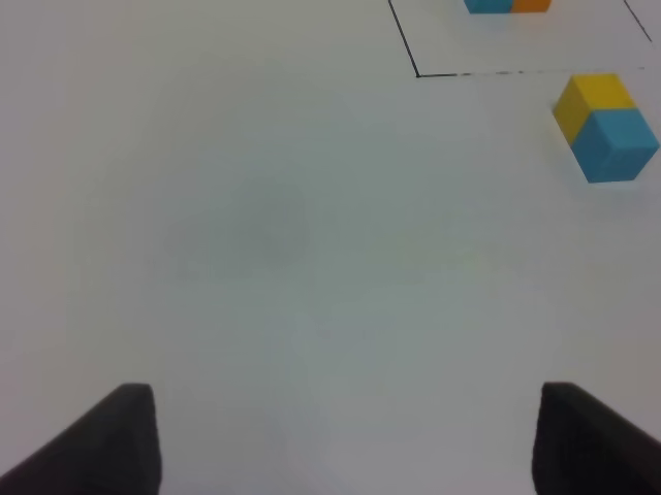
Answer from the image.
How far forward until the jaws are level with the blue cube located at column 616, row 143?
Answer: Around 34 cm to go.
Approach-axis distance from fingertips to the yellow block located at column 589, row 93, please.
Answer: I'd say 39 cm.
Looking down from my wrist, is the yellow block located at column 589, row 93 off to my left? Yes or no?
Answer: no
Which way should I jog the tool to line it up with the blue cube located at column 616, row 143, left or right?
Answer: The answer is right.
